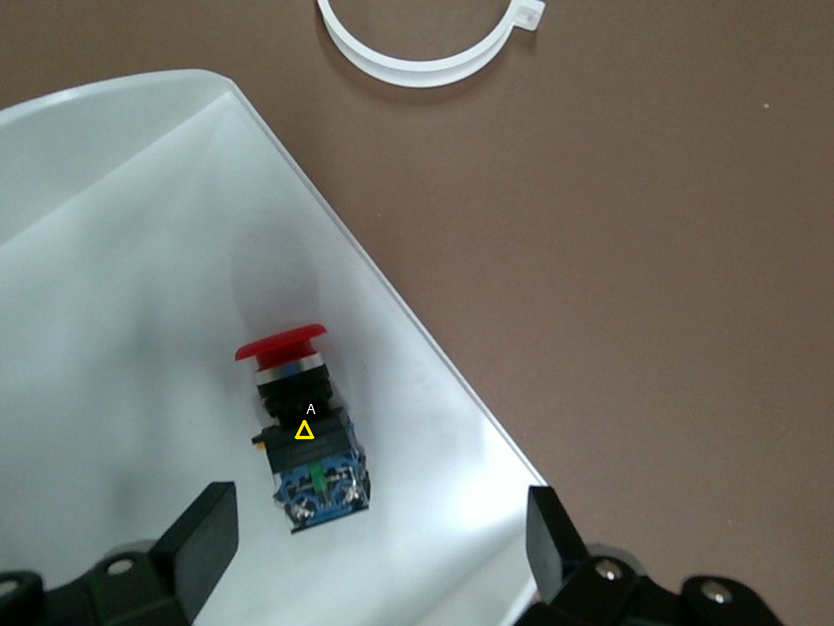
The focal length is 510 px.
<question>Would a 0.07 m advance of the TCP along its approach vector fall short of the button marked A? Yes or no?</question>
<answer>no</answer>
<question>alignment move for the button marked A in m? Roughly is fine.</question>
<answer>Slide 0.03 m to the left and 0.01 m up.</answer>
